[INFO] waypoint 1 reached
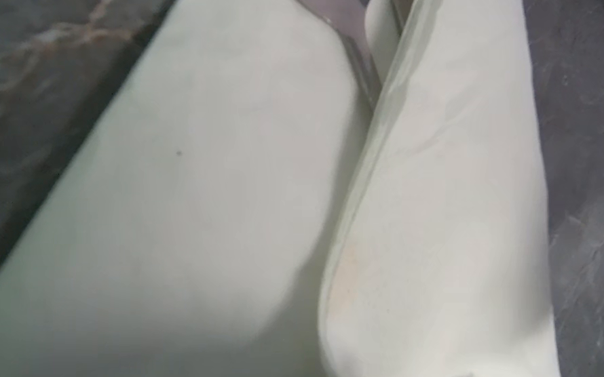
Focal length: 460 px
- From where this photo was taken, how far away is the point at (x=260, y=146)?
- Estimated at 3.5 in.
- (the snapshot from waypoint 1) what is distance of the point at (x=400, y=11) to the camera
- 3.9 in or so.
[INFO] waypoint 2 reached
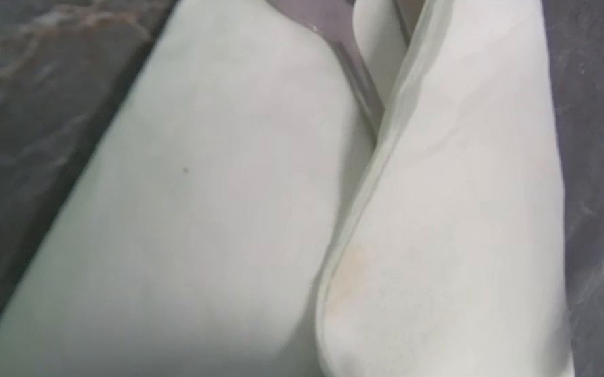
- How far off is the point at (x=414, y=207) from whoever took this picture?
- It's about 3.9 in away.
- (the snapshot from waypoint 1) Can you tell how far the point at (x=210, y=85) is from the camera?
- I'd say 3.3 in.
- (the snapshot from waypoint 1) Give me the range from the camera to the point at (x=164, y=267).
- 3.3 in from the camera.
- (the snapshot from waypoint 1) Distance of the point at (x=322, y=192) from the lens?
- About 3.8 in from the camera.
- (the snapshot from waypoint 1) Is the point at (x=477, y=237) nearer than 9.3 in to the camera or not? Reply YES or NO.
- YES.
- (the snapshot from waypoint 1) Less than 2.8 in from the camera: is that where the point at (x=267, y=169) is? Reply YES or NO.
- NO.
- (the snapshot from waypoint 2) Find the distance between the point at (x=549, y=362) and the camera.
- The point at (x=549, y=362) sits about 5.2 in away.
